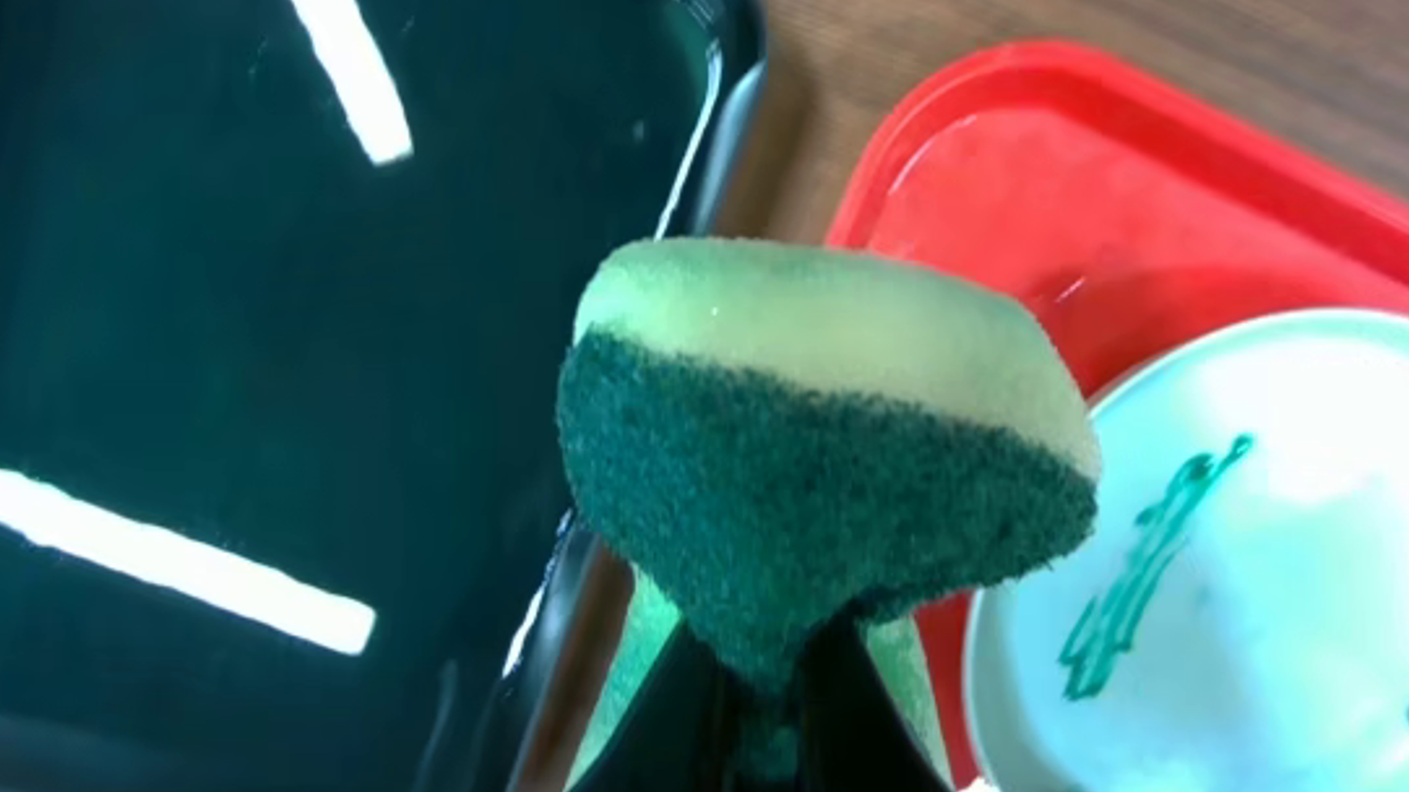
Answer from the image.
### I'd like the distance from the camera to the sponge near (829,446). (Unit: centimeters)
7.4 cm

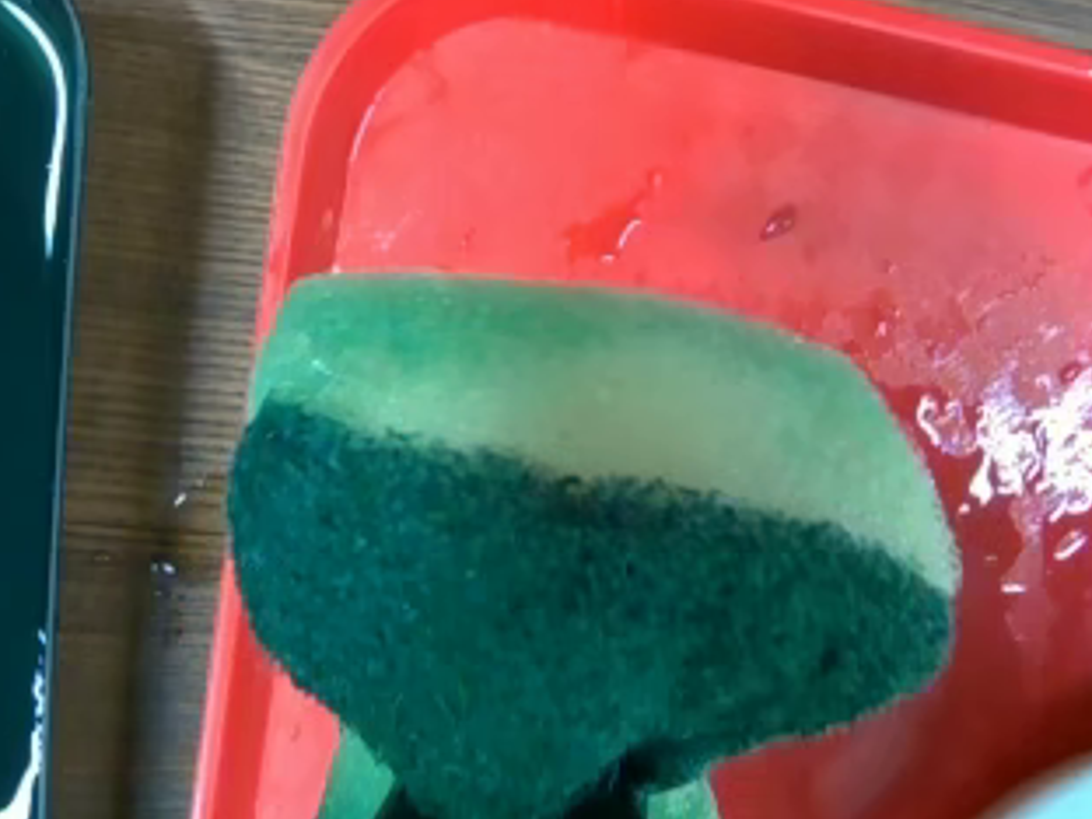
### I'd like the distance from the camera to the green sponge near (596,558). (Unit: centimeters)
7.3 cm

